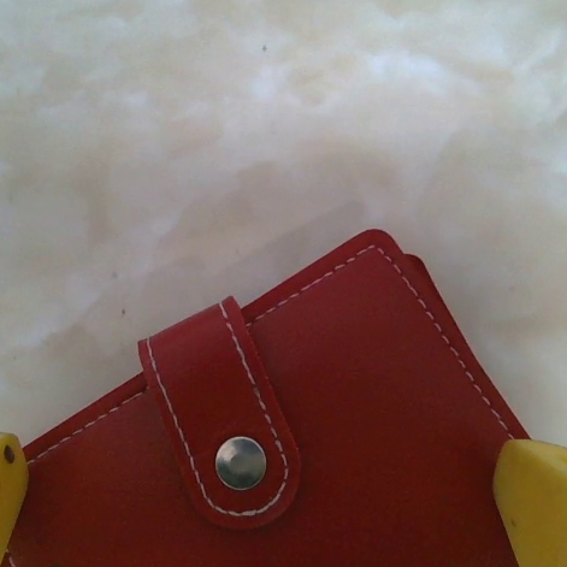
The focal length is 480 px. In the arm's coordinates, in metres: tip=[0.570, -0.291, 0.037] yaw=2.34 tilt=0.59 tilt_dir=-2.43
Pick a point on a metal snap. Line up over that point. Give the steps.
Metal snap: pixel (241, 462)
Spot straight below the gripper: (261, 461)
Gap right in the picture ≈ -0.004 m
Gap up in the picture ≈ 0.000 m
Picture right, in the arm's axes = (cos(yaw), sin(yaw)) = (cos(2.34), sin(2.34)) = (-0.696, 0.718)
Picture up, in the arm's axes = (-sin(yaw), cos(yaw)) = (-0.718, -0.696)
Move = gap right × picture right + gap up × picture up = -0.004 × (-0.696, 0.718) + 0.000 × (-0.718, -0.696) = (0.003, -0.003) m
New position = tip + move = (0.570, -0.291) + (0.003, -0.003) = (0.573, -0.294) m
Distance to move = √(0.003² + (-0.003)²) = 0.004 m
Lined up before the move (within 0.02 m)? 0.004 < 0.02, so yes
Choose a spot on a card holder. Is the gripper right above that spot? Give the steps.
Card holder: pixel (361, 393)
Spot straight below the gripper: (261, 461)
Gap right in the picture ≈ 0.020 m
Gap up in the picture ≈ 0.014 m
Picture right, in the arm's axes = (cos(yaw), sin(yaw)) = (cos(2.34), sin(2.34)) = (-0.696, 0.718)
Picture up, in the arm's axes = (-sin(yaw), cos(yaw)) = (-0.718, -0.696)
Move = gap right × picture right + gap up × picture up = 0.020 × (-0.696, 0.718) + 0.014 × (-0.718, -0.696) = (-0.024, 0.005) m
New position = tip + move = (0.570, -0.291) + (-0.024, 0.005) = (0.546, -0.286) m
Distance to move = √((-0.024)² + 0.005²) = 0.025 m
Lined up (within 0.02 m)? 0.025 ≥ 0.02, so no
